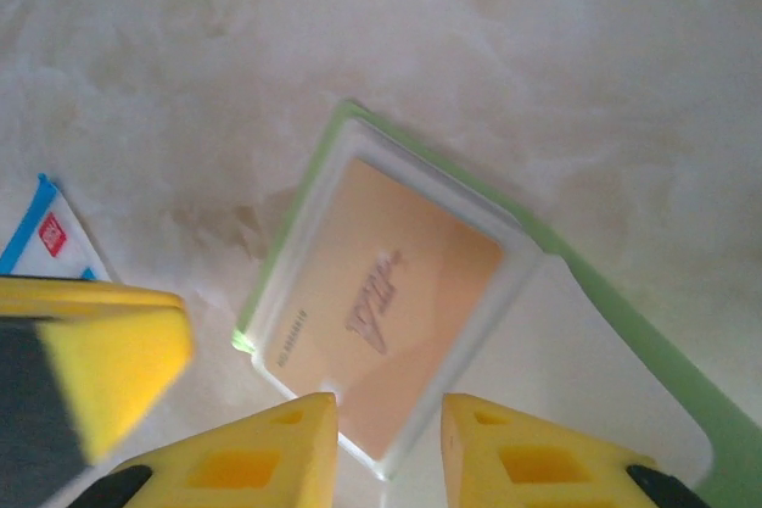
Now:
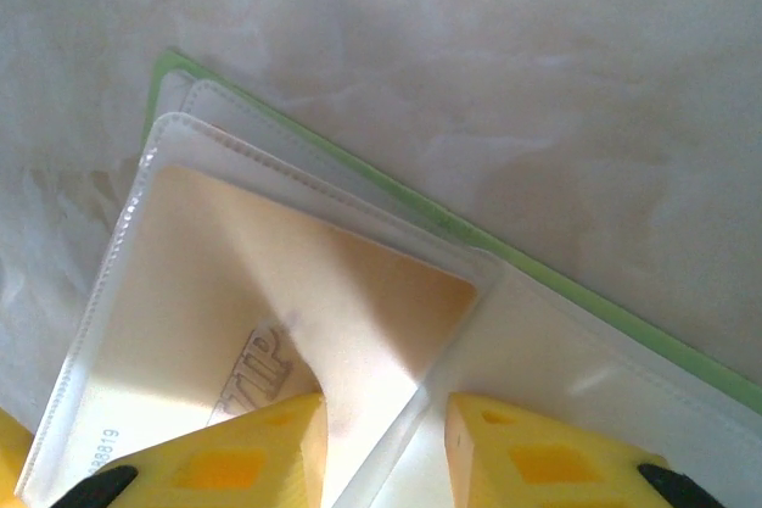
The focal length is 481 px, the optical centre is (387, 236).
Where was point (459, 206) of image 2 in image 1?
[545, 201]
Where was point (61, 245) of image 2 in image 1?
[196, 270]
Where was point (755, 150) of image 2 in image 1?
[721, 152]
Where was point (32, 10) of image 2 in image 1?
[190, 92]
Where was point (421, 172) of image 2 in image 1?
[518, 182]
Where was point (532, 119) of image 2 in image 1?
[590, 144]
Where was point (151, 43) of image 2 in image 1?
[301, 110]
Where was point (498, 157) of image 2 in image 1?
[570, 169]
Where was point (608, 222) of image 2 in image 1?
[642, 201]
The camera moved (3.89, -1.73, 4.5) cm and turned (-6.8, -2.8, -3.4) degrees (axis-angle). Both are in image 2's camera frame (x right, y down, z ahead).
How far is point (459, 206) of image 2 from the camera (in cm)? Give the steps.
In image 1: (545, 201)
Lens distortion: small
Corrected for the turn = (545, 201) rotated by (6.8, 2.8, 3.4) degrees = (578, 152)
Parallax in x = 578 − 459 = 119 px
Pixels from centre = 578 − 387 = 191 px
Depth = (focal length × move right − pixels from centre × move ahead) / parallax = (481 × 3.89 − 191 × 4.5) / 119 = (1871.09 − 859.5) / 119 = 1011.59 / 119 = 8.5 cm
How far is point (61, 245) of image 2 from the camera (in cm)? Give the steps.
In image 1: (196, 270)
Lens distortion: small
Corrected for the turn = (196, 270) rotated by (6.8, 2.8, 3.4) degrees = (223, 202)
Parallax in x = 223 − 61 = 162 px
Pixels from centre = 223 − 387 = -164 px
Depth = (focal length × move right − pixels from centre × move ahead) / parallax = (481 × 3.89 − (-164) × 4.5) / 162 = (1871.09 − (-738)) / 162 = 2609.09 / 162 = 16.1 cm
